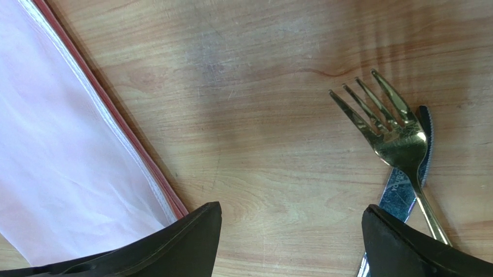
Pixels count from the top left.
(1) If the knife near (398, 201) were shoved to the left across the picture, would it head toward the middle or the edge?
Solution: the middle
(2) To shove the pink napkin near (79, 196) toward the middle of the image, which side of it do you press on, right or left?
Solution: left
(3) If this photo were rotated 180 degrees, which side would the fork near (395, 137) be on, right or left?
Solution: left
